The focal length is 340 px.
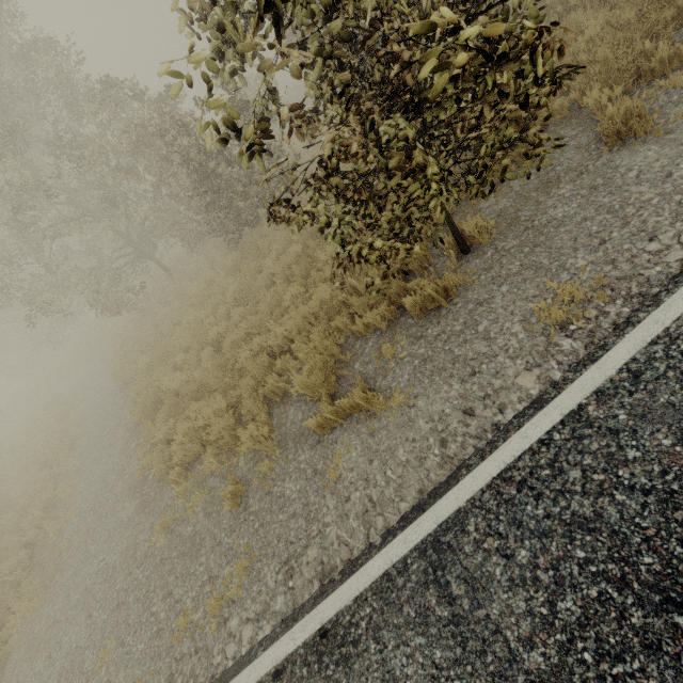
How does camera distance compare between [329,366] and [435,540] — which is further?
[329,366]

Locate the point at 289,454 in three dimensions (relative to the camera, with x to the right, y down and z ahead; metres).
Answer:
(-0.74, 1.62, 4.91)

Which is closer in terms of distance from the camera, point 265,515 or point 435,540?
point 435,540

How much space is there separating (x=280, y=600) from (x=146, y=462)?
229 inches

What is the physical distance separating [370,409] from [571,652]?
261cm

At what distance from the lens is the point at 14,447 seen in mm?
17297

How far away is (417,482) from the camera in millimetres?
3439

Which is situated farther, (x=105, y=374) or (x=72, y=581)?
(x=105, y=374)

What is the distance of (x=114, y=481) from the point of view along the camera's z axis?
8.65 m

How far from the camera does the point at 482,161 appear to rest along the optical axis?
120 inches

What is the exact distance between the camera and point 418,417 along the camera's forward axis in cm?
391

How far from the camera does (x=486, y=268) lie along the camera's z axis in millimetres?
4602

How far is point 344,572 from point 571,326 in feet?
10.8

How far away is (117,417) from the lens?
11.5 m

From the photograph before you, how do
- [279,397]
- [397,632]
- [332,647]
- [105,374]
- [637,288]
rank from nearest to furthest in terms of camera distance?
[397,632] → [332,647] → [637,288] → [279,397] → [105,374]

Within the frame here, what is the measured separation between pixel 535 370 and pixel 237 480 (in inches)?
169

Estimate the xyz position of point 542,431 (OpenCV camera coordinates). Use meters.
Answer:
(1.69, 0.76, 2.88)

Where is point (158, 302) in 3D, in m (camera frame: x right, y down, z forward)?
(-8.32, -1.77, 15.53)

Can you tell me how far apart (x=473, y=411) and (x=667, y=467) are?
151 cm

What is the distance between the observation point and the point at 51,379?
83.7ft

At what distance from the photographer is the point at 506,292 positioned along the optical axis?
4.15m

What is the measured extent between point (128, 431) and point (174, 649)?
737 cm

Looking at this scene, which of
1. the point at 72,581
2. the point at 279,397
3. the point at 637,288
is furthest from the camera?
the point at 72,581
